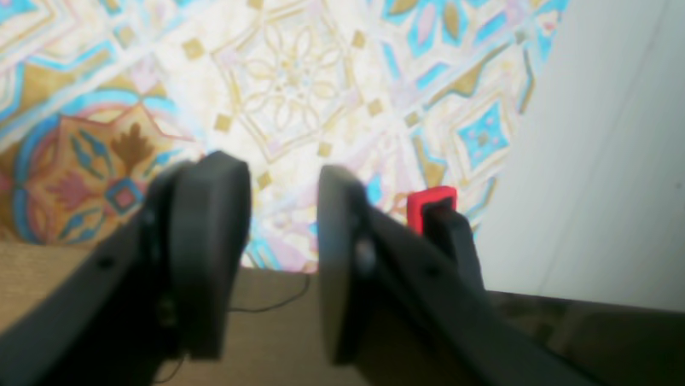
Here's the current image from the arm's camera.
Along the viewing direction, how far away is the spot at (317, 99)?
22.3 centimeters
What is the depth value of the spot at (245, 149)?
21.3 centimeters
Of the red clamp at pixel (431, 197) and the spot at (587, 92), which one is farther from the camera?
the spot at (587, 92)
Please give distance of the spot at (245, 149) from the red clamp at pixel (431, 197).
11.1 centimeters
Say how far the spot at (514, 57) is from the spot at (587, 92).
7.1 centimeters
